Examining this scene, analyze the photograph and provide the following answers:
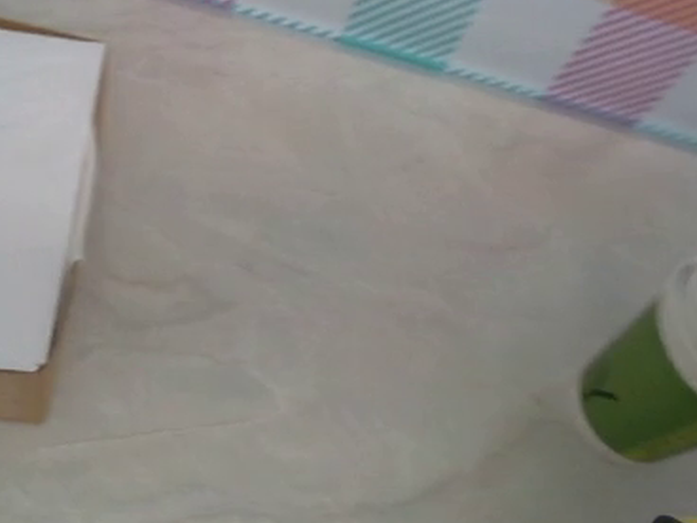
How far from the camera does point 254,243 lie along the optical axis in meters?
0.44

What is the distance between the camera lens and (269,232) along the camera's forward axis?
44.8 cm

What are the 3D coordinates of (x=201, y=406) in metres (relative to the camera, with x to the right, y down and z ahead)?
(-0.075, 0.074, 0.372)

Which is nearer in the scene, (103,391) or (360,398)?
(103,391)

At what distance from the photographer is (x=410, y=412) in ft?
1.35

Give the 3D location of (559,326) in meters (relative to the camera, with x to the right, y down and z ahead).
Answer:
(0.132, 0.041, 0.483)

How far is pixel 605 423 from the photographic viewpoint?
16.57 inches

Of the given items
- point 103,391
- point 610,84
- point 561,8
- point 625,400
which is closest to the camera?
point 103,391

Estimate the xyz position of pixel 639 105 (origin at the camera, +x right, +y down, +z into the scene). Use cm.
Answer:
(23.7, -12.8, 63.9)

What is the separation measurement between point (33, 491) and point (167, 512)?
62 millimetres

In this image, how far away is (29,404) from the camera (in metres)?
0.32

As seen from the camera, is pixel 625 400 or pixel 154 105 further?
pixel 154 105

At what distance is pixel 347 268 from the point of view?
17.78 inches

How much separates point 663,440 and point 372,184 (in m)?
0.23

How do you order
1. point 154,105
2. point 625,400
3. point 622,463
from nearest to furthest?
point 625,400
point 622,463
point 154,105

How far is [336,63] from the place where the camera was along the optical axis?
1.810ft

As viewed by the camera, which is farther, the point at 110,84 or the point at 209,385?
the point at 110,84

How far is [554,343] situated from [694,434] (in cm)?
10.6

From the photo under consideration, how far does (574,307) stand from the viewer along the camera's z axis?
497 mm

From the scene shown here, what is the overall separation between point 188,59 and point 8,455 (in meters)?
0.29

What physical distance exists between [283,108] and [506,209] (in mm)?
168

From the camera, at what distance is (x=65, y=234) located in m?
0.33

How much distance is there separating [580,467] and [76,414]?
0.28 m
